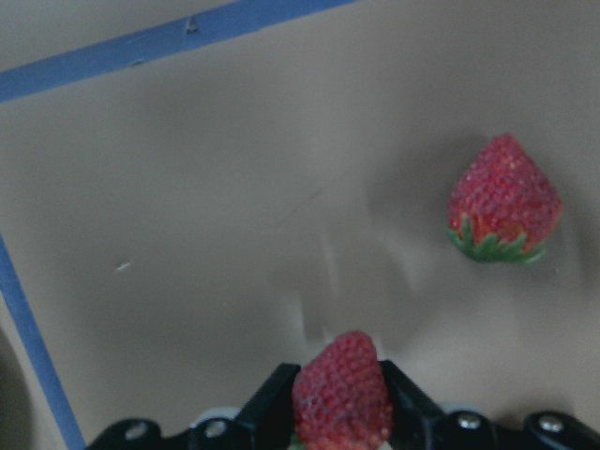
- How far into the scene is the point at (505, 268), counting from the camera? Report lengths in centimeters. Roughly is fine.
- Around 15 centimeters
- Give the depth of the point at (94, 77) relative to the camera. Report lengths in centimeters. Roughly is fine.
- Around 15 centimeters
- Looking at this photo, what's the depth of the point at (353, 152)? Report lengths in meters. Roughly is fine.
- Around 0.15 meters
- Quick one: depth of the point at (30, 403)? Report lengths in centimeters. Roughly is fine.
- Around 18 centimeters
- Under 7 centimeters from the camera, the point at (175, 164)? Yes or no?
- No
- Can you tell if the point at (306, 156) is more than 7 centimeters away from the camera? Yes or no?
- Yes
